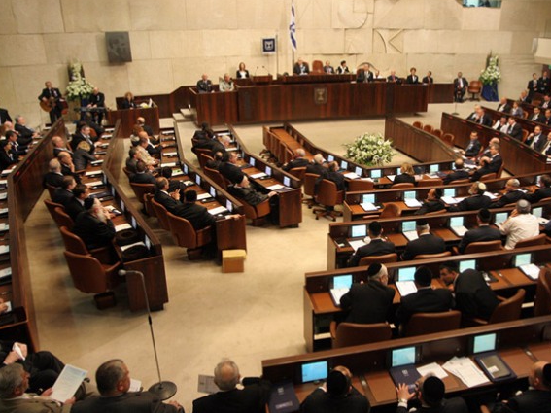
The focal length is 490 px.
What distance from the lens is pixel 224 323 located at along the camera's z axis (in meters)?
6.08

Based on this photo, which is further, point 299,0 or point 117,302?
point 299,0

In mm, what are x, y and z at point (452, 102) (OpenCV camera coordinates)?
(7181, -4220, 19632)

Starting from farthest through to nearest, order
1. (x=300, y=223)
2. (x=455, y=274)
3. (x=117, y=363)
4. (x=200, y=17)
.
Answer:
(x=200, y=17)
(x=300, y=223)
(x=455, y=274)
(x=117, y=363)

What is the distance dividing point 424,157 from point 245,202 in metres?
6.02

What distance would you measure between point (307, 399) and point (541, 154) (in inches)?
365

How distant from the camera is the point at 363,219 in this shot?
25.0ft

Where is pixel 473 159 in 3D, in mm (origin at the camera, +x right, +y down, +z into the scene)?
(4630, -1089, 11310)

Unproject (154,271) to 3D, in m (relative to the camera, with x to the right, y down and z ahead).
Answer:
(-1.50, 0.81, 6.10)

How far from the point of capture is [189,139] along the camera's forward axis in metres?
14.7

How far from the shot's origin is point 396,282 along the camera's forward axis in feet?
17.8

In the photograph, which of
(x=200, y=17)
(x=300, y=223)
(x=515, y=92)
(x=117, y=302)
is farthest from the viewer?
(x=515, y=92)

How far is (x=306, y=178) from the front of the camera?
9498 mm

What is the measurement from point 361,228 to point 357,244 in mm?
295

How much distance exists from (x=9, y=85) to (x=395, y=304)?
631 inches

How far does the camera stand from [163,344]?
567 cm

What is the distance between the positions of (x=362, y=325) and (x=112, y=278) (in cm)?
343

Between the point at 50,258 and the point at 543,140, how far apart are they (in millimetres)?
11116

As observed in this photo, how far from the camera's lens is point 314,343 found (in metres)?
5.33

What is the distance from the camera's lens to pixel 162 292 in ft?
20.5

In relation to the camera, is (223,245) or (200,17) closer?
(223,245)

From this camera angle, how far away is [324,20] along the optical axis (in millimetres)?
18403

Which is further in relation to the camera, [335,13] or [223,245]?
[335,13]
